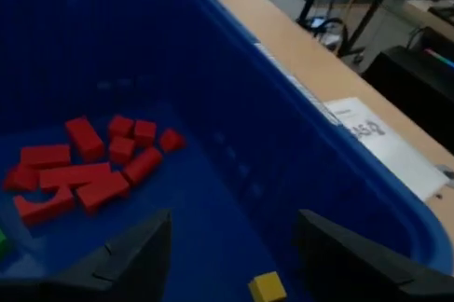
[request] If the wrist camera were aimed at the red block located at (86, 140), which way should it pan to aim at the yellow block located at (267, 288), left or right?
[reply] right
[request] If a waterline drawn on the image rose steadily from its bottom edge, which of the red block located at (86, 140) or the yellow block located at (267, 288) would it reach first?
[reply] the yellow block
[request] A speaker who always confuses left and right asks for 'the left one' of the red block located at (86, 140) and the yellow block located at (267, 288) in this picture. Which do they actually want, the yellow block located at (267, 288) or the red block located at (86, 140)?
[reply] the yellow block
